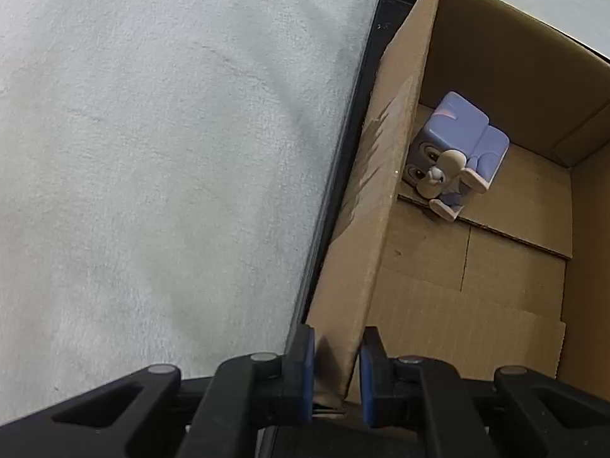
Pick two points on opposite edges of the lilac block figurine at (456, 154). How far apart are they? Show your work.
Physical size: about 5.5 cm
Edge pixels: (424, 198), (486, 116)
Size in pixels = sqrt((486 - 424)^2 + (198 - 116)^2) = 103 px
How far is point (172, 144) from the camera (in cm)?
23.9
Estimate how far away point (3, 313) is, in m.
0.189
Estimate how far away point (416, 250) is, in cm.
25.2
